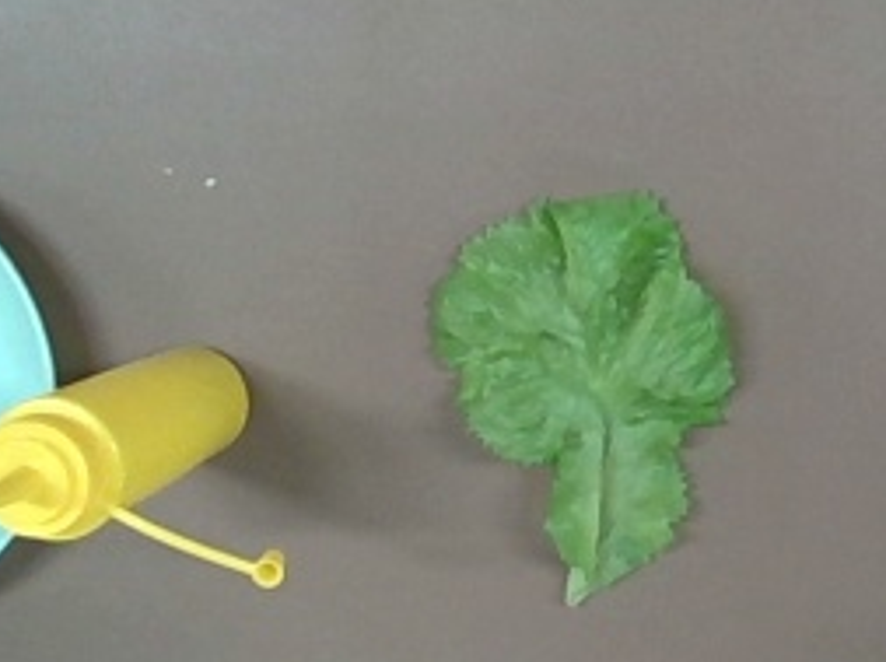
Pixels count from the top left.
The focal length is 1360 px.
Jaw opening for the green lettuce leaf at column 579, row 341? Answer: 109 millimeters
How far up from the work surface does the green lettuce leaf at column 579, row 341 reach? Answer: 18 millimeters
